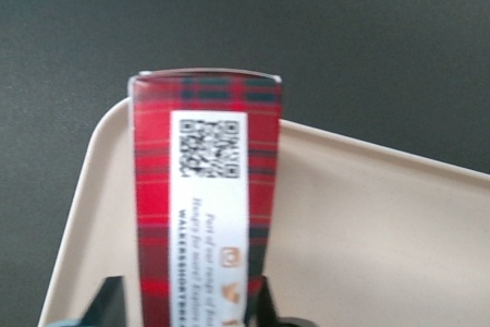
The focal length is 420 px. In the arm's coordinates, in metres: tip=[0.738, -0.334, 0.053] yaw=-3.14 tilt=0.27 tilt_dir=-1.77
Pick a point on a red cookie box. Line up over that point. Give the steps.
Red cookie box: at (207, 238)
Where the gripper would land: (181, 291)
Gap right in the image ≈ 0.007 m
Gap up in the image ≈ 0.026 m
Image right, in the arm's axes = (cos(yaw), sin(yaw)) = (cos(-3.14), sin(-3.14)) = (-1.000, -0.002)
Image up, in the arm's axes = (-sin(yaw), cos(yaw)) = (0.002, -1.000)
Move = gap right * image right + gap up * image up = 0.007 * (-1.000, -0.002) + 0.026 * (0.002, -1.000) = (-0.007, -0.026) m
Target = tip + move = (0.738, -0.334) + (-0.007, -0.026) = (0.731, -0.360) m
Distance to move = sqrt((-0.007)^2 + (-0.026)^2) = 0.027 m
Already lined up (within 0.02 m)? 0.027 >= 0.02, so no
